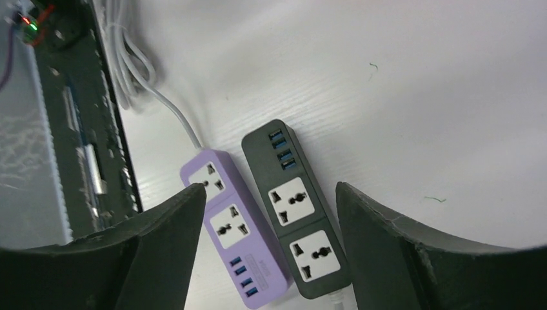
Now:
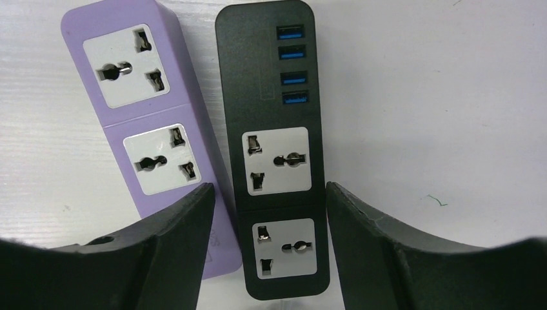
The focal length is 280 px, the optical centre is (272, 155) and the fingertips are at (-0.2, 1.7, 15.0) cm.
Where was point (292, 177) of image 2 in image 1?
[302, 208]
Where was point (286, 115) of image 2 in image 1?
[287, 175]
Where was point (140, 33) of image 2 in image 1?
[209, 165]
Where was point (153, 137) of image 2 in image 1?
[223, 215]
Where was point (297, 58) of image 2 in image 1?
[283, 144]
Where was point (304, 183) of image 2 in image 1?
[310, 209]
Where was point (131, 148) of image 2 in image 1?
[214, 223]
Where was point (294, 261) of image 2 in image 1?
[323, 263]
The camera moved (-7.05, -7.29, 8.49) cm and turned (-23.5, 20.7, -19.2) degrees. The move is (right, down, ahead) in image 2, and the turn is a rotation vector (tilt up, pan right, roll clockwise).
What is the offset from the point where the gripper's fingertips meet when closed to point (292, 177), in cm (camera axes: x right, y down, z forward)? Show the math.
Same point in image 1: (302, 208)
Lens distortion: small
With the camera's turn undone = (302, 208) rotated by (23.5, -20.7, 19.2) degrees = (199, 82)
Parallax in y = 82 - 177 = -95 px
Pixels from centre = 82 - 155 = -73 px
Depth = (focal length * move down - pixels from centre * move ahead) / parallax = (280 * (-7.29) - (-73) * 8.49) / (-95) = (-2041.2 - (-619.77)) / (-95) = -1421.43 / (-95) = 15.0 cm
Right of the camera = (x - centre x) * depth / focal length = (292 - 272) * 15.0 / 280 = 1.1 cm
Down from the camera = (y - centre y) * depth / focal length = (177 - 155) * 15.0 / 280 = 1.2 cm
From the fingertips = (right, down, depth) - fingertips = (1.1, 1.2, 15.0) - (-0.2, 1.7, 15.0) = (1.3, -0.5, 0.0) cm
Would closing now pinch that exact spot? yes
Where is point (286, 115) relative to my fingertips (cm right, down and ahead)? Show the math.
Same point in image 1: (287, 175)
Lens distortion: small
With the camera's turn undone = (287, 175) rotated by (23.5, -20.7, 19.2) degrees = (194, 41)
Parallax in x = 194 - 286 = -92 px
Pixels from centre = 194 - 272 = -78 px
Depth = (focal length * move right - pixels from centre * move ahead) / parallax = (280 * (-7.05) - (-78) * 8.49) / (-92) = (-1974 - (-662.22)) / (-92) = -1311.78 / (-92) = 14.3 cm
Right of the camera = (x - centre x) * depth / focal length = (286 - 272) * 14.3 / 280 = 0.7 cm
Down from the camera = (y - centre y) * depth / focal length = (115 - 155) * 14.3 / 280 = -2.0 cm
From the fingertips = (right, down, depth) - fingertips = (0.7, -2.0, 14.3) - (-0.2, 1.7, 15.0) = (0.9, -3.7, -0.7) cm
Would closing now pinch that exact spot? no
